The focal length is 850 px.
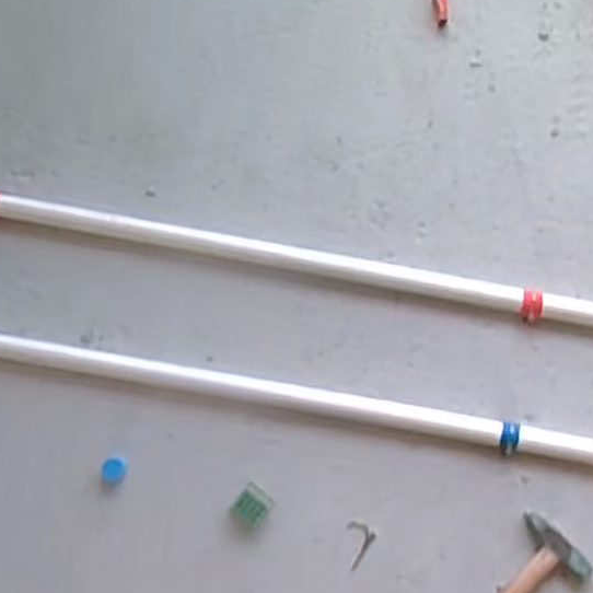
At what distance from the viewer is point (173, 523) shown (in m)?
1.03

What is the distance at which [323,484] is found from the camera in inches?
40.65

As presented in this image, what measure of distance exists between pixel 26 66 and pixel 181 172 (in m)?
0.25

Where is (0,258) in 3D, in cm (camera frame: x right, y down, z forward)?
(-36.7, -4.8, 108.0)

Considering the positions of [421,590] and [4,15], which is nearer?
[421,590]

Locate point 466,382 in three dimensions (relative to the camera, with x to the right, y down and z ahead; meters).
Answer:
(0.212, 0.107, 1.047)

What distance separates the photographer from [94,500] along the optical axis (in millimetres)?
1041

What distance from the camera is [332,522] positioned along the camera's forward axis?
40.66 inches

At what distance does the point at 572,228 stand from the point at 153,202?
0.54 meters

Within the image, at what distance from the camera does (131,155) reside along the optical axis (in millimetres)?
1089

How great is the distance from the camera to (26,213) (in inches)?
42.42

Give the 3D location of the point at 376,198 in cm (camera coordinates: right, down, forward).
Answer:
(10.3, -12.5, 107.5)

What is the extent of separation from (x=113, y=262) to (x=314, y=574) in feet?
1.49

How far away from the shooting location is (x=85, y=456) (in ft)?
3.41

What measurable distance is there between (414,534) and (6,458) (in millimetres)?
500

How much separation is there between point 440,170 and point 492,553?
479 millimetres

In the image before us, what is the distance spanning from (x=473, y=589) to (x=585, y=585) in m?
0.14

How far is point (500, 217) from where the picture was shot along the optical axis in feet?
3.52

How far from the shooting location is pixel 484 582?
3.316ft
